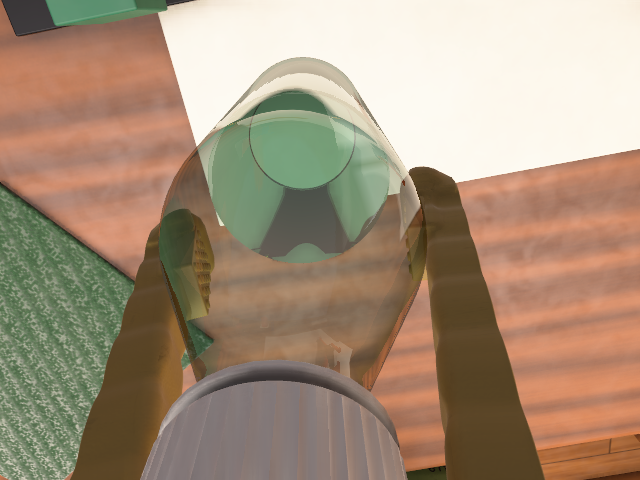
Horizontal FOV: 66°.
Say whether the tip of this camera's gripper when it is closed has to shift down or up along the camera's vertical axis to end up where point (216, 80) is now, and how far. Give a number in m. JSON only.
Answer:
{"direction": "up", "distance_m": 0.152}

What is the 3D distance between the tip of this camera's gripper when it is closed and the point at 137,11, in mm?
275

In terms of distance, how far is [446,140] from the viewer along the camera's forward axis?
521mm

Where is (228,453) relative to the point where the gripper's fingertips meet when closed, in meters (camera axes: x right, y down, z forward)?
(-0.003, 0.027, -0.126)

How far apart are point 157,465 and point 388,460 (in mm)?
25

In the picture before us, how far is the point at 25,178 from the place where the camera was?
524 millimetres

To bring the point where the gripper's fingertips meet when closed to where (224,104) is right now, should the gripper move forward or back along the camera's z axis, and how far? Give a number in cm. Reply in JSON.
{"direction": "forward", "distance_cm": 32.3}

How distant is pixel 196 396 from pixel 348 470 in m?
0.02

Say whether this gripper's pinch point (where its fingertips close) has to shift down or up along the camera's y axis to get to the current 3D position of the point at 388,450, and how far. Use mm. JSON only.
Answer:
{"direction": "down", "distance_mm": 30}

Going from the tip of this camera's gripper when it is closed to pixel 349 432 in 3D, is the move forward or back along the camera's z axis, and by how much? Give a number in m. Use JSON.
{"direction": "back", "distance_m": 0.121}

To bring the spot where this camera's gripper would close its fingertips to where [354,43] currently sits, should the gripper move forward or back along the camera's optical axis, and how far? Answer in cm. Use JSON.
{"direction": "forward", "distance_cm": 30.4}

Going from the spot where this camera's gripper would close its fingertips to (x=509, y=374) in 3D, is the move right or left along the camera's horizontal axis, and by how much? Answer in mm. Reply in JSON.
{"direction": "right", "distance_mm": 36}

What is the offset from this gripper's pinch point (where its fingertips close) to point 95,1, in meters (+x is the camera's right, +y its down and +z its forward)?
(-0.148, -0.157, 0.164)

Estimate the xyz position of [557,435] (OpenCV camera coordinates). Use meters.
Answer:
(0.344, 0.283, 0.713)

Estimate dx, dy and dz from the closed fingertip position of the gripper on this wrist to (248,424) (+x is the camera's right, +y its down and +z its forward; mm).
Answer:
(-2, 25, -124)

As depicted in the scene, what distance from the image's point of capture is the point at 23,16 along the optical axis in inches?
17.50

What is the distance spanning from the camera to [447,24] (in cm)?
47.4

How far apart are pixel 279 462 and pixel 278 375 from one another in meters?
0.01

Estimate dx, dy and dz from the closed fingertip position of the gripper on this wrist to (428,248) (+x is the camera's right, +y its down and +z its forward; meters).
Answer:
(0.033, 0.008, -0.048)

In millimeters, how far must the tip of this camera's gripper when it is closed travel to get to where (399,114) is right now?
367
